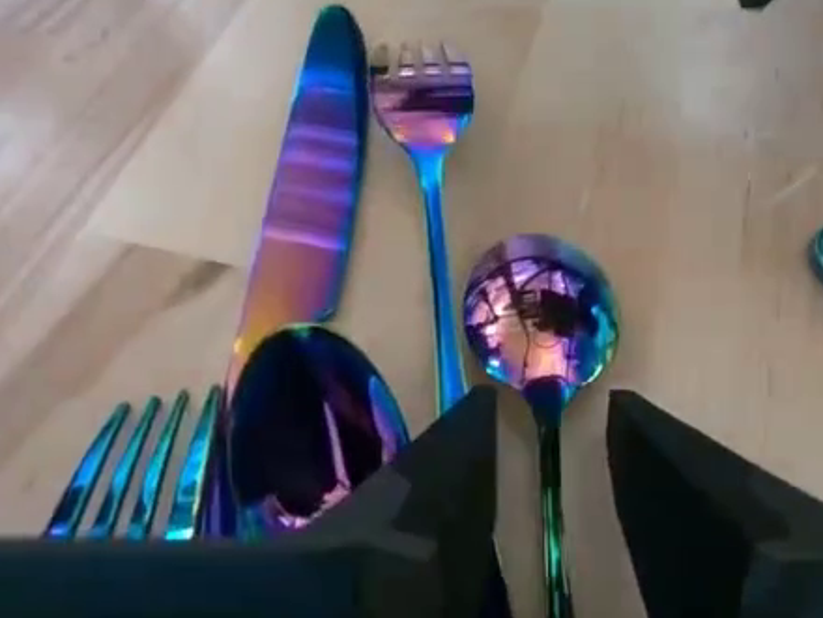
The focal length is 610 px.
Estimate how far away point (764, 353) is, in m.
0.120
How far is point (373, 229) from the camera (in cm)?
12.7
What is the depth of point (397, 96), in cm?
13.3
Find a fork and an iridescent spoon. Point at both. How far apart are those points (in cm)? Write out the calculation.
Fork: at (83, 482), depth ≈ 9.8 cm
Iridescent spoon: at (317, 416), depth ≈ 9.7 cm
Difference across the image ≈ 4.0 cm
Depth difference = 9.8 - 9.7 = 0.1 cm
Total distance = √(difference across the image² + depth difference²) = √(4.0² + 0.1²) = 4.0 cm
